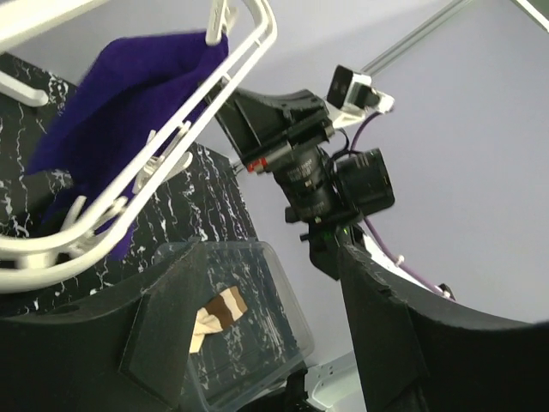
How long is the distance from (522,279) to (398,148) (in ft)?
1.489

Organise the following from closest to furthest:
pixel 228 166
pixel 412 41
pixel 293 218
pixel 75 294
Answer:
pixel 293 218, pixel 75 294, pixel 412 41, pixel 228 166

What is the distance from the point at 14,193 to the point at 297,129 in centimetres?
48.0

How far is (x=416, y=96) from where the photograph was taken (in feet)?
3.208

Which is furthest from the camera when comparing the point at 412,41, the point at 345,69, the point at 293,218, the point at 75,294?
the point at 412,41

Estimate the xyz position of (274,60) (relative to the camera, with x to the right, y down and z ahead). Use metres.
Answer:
(-0.002, -0.405, 0.908)

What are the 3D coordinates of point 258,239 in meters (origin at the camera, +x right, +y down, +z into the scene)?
(-0.056, 0.100, 1.098)

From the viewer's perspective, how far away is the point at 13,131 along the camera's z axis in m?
0.578

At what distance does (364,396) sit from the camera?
0.348ft

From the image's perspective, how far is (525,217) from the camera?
0.792m

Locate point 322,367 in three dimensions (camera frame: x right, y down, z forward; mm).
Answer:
(87, 293, 614)

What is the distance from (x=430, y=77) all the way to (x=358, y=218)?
0.778m

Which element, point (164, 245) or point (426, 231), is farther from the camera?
point (426, 231)

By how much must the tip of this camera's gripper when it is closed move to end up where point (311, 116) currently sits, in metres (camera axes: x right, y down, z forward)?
(0.037, -0.110, 0.178)

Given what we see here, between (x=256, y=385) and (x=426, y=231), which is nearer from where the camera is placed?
(x=256, y=385)

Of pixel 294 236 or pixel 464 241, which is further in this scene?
pixel 294 236

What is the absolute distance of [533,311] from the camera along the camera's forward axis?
75.6cm

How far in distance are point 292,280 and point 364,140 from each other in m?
0.497

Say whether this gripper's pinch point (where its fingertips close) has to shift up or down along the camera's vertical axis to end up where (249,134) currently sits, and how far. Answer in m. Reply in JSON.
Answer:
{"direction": "up", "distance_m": 0.092}

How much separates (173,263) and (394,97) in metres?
1.048

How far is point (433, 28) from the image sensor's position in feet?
3.200

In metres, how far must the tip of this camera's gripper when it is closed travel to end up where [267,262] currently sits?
0.834

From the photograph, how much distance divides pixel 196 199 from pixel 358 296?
84.7 centimetres

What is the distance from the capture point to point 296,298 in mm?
984

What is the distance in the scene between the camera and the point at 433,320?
0.212 feet

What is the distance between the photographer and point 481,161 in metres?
0.861

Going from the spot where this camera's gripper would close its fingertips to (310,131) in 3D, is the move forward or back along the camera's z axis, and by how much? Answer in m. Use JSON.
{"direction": "forward", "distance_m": 0.183}
